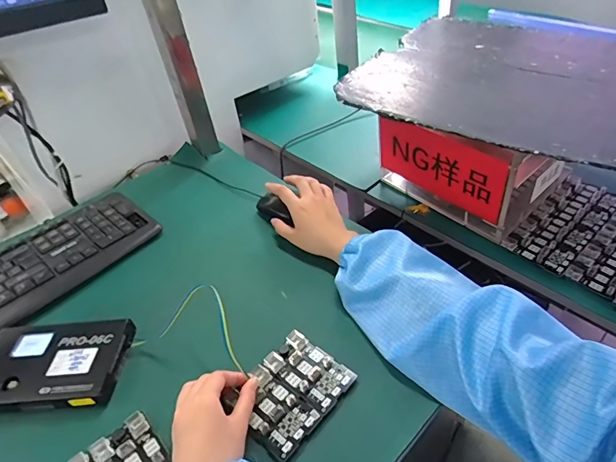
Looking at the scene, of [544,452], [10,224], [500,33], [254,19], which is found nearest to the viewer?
[544,452]

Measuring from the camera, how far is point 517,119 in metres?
0.565

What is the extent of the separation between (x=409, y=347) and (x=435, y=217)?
298 mm

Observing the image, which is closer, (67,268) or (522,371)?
(522,371)

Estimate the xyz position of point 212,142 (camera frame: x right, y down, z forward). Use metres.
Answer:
(-0.179, -0.170, 0.827)

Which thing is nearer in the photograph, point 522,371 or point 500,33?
point 522,371

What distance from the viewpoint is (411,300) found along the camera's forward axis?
0.475 meters

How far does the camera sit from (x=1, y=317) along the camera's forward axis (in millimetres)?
573

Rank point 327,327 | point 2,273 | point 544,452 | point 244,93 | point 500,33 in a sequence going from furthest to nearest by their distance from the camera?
point 244,93
point 500,33
point 2,273
point 327,327
point 544,452

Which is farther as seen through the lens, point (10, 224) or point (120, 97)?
point (10, 224)

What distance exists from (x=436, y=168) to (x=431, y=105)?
9.5cm

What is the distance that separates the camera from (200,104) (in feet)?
2.548

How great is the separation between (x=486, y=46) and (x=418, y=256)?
0.459 metres

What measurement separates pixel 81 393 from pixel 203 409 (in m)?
0.161

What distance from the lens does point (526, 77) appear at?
646mm

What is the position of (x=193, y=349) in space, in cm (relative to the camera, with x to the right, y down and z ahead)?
(-13.4, 14.1, 52.2)

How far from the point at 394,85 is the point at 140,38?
44.8 cm

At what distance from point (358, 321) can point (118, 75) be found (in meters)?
0.624

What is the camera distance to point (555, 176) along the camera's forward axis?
658 millimetres

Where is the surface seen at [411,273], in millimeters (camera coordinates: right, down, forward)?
(122, 50, 484)

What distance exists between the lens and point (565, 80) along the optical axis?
615 mm

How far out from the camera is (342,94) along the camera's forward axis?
2.154 feet

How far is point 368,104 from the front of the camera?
634mm
